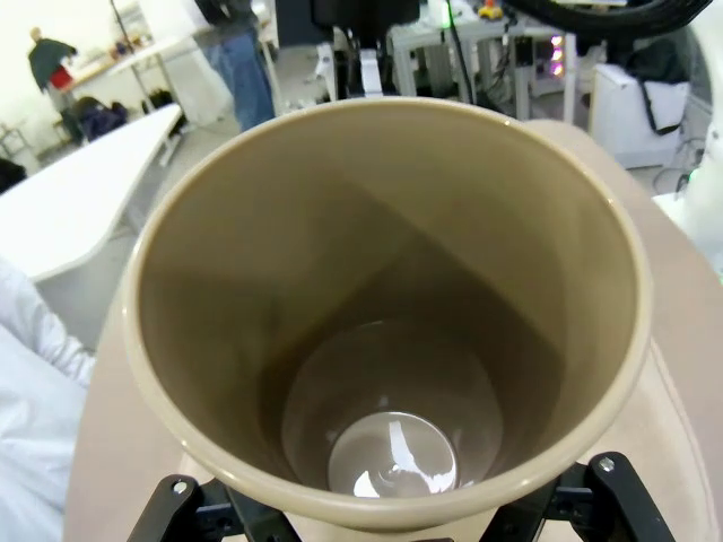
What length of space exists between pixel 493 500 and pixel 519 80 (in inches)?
78.40

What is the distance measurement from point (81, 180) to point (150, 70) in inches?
117.17

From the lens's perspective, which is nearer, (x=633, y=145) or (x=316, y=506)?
(x=316, y=506)

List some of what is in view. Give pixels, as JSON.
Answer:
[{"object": "tumbler", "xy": [384, 338]}]

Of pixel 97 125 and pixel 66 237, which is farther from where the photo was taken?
pixel 97 125

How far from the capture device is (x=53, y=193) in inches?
28.39

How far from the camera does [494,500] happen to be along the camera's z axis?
62 millimetres

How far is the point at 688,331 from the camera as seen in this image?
0.25 metres

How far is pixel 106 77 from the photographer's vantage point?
272.4 centimetres

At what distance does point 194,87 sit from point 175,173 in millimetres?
921

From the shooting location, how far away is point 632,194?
0.36 metres

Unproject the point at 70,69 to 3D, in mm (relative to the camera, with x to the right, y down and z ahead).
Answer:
(-3028, -2267, 2886)

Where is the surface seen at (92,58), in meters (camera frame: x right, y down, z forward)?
(-2.824, -2.392, 2.972)

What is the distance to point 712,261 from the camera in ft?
1.40

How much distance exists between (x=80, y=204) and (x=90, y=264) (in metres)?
0.15

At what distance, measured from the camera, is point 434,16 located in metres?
1.57

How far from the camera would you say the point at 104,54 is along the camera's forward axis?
2.96 meters

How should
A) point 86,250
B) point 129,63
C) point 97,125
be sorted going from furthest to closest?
point 97,125 → point 129,63 → point 86,250
